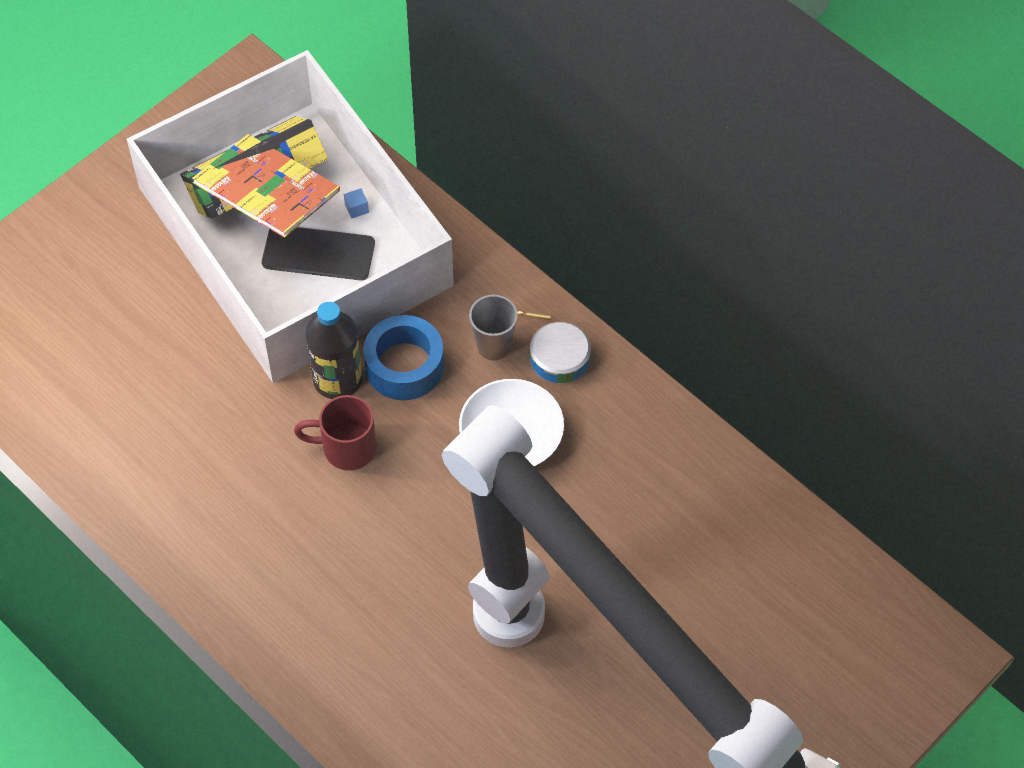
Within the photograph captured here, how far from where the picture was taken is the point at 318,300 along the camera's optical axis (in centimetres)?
304.5

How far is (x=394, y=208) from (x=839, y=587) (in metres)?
0.855

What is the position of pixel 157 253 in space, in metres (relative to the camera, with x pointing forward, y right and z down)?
(3.089, -0.516, -0.190)

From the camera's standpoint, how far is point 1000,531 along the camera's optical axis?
3.282m

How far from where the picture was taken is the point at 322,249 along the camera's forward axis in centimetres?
308.0

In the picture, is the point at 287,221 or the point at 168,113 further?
the point at 168,113

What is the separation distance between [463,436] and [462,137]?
4.738 ft

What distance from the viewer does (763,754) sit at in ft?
7.549

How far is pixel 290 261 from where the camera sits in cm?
306.9

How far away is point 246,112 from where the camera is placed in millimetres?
3146

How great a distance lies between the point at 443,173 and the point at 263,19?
27.19 inches

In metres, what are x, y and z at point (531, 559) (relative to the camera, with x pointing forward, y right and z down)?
(2.690, 0.025, 0.223)

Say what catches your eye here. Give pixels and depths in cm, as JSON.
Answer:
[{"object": "cup", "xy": [493, 325], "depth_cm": 300.5}, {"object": "mug", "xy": [344, 432], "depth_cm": 293.5}]

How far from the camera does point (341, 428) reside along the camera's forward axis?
2.939 meters

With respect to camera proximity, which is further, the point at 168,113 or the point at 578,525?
the point at 168,113

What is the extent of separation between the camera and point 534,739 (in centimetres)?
271.5

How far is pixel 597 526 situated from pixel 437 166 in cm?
125.6
